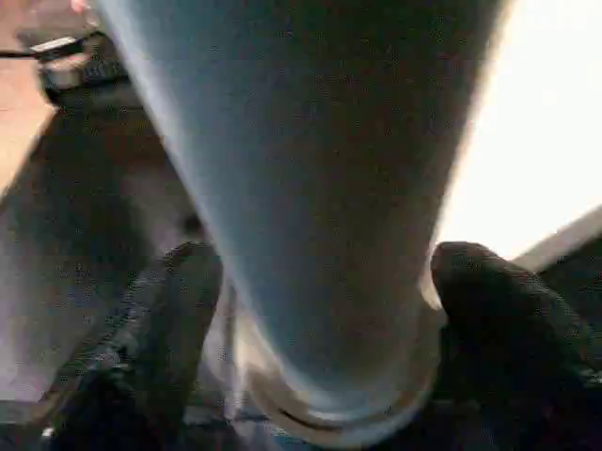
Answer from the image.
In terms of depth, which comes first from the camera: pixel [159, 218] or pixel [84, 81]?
pixel [159, 218]
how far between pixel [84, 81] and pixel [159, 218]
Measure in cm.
14.4
